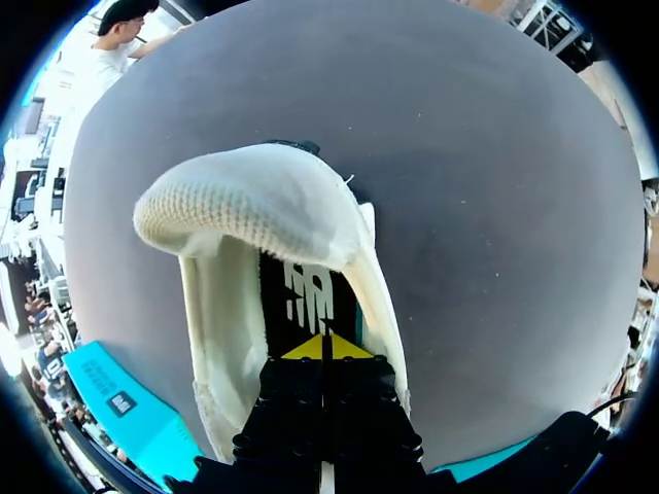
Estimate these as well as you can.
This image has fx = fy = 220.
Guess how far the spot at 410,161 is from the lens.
5.4 inches.
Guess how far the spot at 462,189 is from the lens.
5.2 inches.
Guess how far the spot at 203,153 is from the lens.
6.3 inches.
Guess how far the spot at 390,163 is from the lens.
5.5 inches.
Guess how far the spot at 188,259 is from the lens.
3.1 inches.
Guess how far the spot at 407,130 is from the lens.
5.3 inches.
